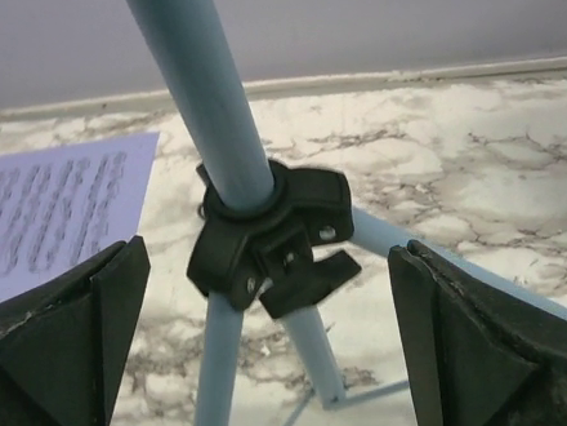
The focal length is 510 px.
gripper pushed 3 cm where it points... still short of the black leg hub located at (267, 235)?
No
